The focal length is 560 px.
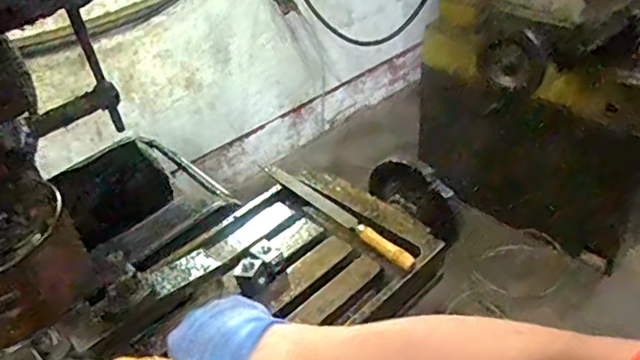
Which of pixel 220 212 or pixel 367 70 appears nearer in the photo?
pixel 220 212

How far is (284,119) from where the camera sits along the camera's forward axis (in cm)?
228.8

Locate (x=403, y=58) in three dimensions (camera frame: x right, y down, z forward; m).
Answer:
(0.389, -0.564, 2.627)

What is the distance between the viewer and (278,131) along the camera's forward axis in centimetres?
228.4

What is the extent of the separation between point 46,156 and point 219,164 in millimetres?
611

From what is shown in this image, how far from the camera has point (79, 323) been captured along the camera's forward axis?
53.8cm

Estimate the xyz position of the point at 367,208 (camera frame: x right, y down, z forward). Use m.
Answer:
(0.061, 0.037, 0.719)

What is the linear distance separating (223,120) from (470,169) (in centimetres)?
94.0

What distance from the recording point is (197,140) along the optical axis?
6.452 feet

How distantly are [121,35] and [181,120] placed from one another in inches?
13.64

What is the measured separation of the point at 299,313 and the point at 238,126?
153.1 cm

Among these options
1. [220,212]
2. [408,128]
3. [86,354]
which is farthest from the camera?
[408,128]

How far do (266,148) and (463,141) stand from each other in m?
1.049

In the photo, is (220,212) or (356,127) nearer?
(220,212)

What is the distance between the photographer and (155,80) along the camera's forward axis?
69.86 inches

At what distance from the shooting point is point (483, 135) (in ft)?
4.350

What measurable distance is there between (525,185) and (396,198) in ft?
2.103

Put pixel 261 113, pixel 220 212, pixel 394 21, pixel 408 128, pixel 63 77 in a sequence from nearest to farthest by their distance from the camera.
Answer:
pixel 220 212 < pixel 63 77 < pixel 408 128 < pixel 261 113 < pixel 394 21

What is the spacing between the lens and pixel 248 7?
1870 millimetres

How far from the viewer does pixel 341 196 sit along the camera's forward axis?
74.2 centimetres

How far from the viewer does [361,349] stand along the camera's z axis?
1.306 feet

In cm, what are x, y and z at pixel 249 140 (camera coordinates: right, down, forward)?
(-28.3, -15.9, 227.7)

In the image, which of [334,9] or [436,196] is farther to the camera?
[334,9]
